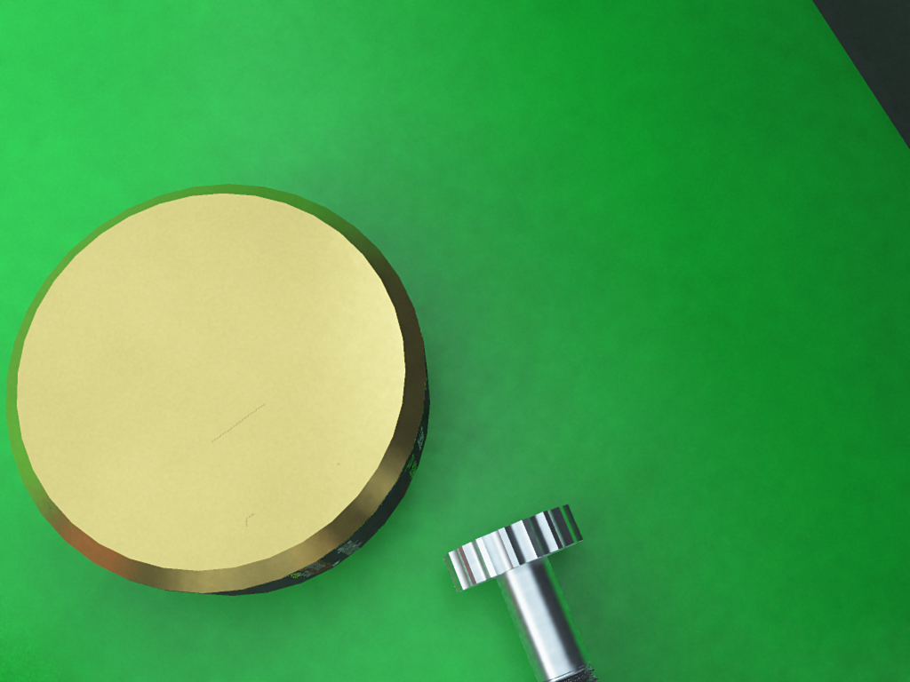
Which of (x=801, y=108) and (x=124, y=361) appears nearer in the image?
(x=124, y=361)

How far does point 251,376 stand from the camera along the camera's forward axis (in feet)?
0.632

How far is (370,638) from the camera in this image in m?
0.213

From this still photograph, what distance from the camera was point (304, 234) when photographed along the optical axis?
7.91 inches

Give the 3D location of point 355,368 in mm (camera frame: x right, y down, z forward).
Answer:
(-20, 5, 193)

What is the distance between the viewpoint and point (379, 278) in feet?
0.650

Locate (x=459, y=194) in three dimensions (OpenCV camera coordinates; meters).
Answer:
(0.001, -0.036, 0.241)

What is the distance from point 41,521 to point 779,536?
0.167 metres

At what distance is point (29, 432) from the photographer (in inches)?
7.48

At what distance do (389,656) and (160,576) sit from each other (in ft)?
0.182

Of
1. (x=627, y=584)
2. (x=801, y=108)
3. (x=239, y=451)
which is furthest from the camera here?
(x=801, y=108)

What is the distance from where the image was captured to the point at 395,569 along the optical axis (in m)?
0.217

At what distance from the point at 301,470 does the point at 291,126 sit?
0.099 meters

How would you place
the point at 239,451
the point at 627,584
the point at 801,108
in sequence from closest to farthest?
the point at 239,451, the point at 627,584, the point at 801,108

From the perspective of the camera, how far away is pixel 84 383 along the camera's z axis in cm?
19.2

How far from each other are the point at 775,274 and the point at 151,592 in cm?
16.3

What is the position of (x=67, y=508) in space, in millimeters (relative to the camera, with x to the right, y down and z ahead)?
(-74, 32, 186)

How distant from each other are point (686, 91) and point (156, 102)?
0.135 meters

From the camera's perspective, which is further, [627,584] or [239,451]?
[627,584]

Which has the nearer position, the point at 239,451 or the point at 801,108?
the point at 239,451

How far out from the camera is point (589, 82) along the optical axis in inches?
9.82

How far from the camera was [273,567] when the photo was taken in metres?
0.184
